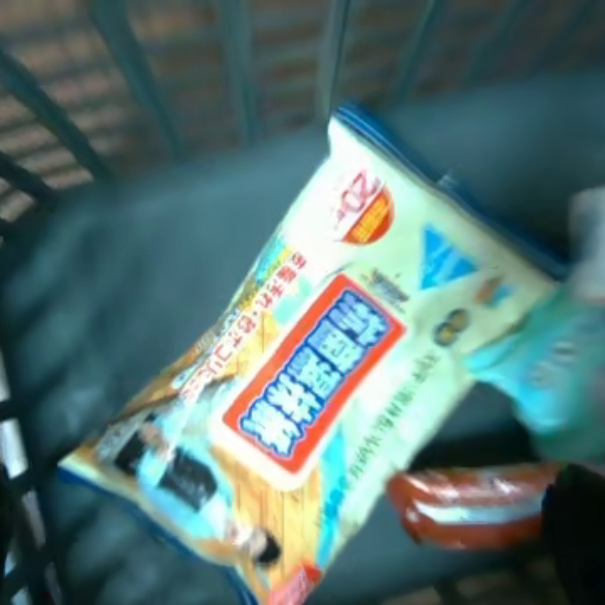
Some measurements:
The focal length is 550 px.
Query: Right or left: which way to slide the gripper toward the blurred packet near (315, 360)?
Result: Right.
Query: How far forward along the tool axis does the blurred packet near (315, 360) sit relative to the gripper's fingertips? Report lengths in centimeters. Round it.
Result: 14 cm.
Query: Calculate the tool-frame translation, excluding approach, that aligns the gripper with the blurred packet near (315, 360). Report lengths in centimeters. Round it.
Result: 2 cm right and 6 cm down.
